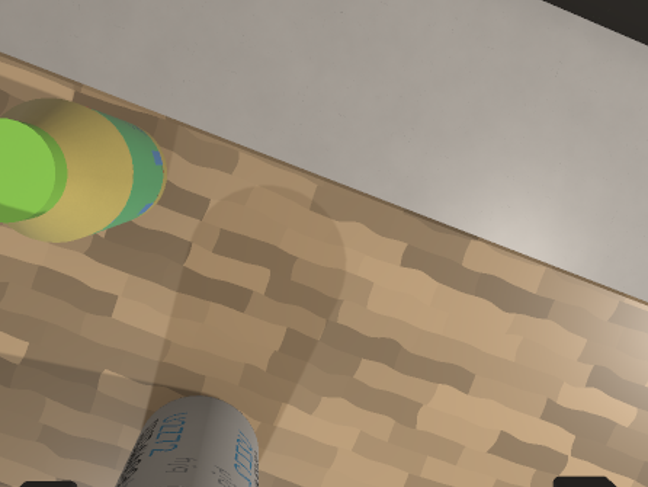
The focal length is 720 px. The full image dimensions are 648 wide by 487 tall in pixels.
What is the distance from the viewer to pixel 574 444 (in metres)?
0.41

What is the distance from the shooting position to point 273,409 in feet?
1.28

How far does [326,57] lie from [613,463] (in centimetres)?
71.5

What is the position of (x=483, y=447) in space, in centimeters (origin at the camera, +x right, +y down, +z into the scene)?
(9.0, 11.5, 40.2)

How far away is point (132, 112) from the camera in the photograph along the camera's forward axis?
0.37m

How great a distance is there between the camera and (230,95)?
0.99 meters

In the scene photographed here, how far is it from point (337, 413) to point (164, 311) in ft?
0.36

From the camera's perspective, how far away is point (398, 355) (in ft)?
1.29

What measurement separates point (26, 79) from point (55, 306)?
4.58 inches

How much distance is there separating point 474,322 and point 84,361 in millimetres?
211

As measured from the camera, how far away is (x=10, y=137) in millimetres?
206

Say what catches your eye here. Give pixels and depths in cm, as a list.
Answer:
- bottle [70,170]: 22.8 cm

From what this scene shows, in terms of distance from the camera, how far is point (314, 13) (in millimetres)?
988

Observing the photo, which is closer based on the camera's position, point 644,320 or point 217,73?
point 644,320

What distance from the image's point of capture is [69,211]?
237 millimetres

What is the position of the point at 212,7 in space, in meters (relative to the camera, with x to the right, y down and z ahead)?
(-0.149, -0.315, 0.976)
